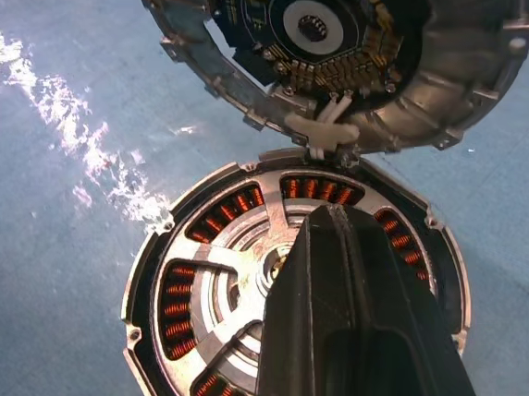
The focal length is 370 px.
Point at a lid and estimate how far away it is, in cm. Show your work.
Position in the image: (358, 54)
Endpoints: (170, 56), (525, 56)
Apparent size = 525 - 170 = 355 px
True size ≈ 8.3 cm
Depth = focal length · true size / apparent size = 370 · 8.3 / 355 = 8.7 cm
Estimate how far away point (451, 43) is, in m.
0.073
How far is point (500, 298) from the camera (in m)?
0.129
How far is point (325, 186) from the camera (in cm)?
12.0
